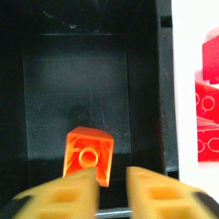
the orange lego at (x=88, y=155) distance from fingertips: 36 mm
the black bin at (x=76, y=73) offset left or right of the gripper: Left 34 mm
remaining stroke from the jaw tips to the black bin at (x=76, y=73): 97 mm
